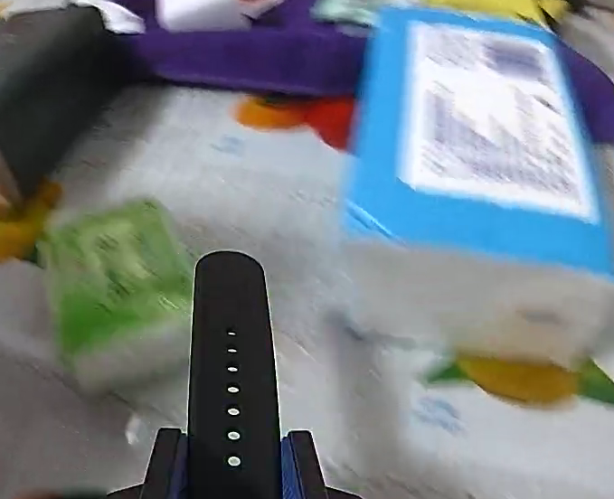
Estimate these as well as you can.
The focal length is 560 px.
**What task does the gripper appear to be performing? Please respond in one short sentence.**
The gripper appears to be holding a black strap while moving it above a cluttered surface.

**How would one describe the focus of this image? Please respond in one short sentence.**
The strap near the camera is fairly sharp, whereas the surroundings are noticeably blurred, apparently by motion.

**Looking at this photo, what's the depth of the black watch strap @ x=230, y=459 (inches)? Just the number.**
4.5

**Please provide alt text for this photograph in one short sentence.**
A gripper holds a black perforated strap above a pale patterned surface bearing a blue and white box and a green and white package.

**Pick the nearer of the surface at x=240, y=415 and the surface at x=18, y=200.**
surface at x=240, y=415

